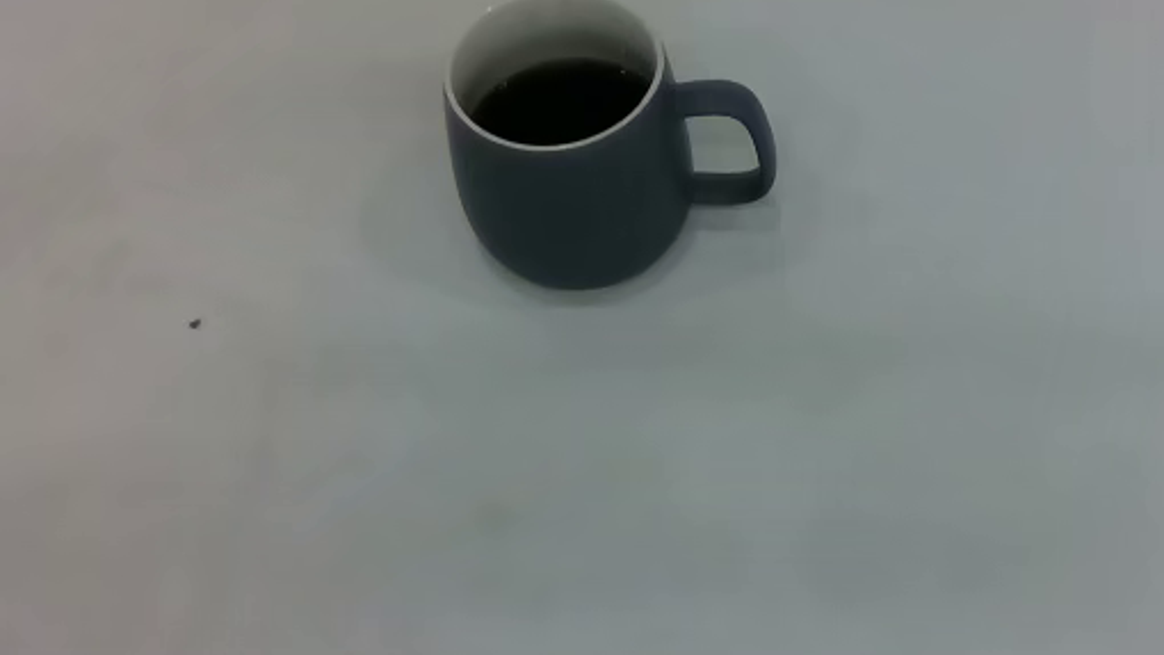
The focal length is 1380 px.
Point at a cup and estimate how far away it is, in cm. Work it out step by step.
Location: (571, 195)
Edges: (514, 1), (668, 249)
Size in pixels = √((668 − 514)² + (249 − 1)²) = 292 px
Real size ≈ 11.4 cm
Depth = focal length × real size ÷ size in pixels = 1380 × 11.4 ÷ 292 = 53.9 cm
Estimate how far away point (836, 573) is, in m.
0.51
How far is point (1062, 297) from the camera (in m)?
0.57
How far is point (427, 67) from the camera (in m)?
0.64
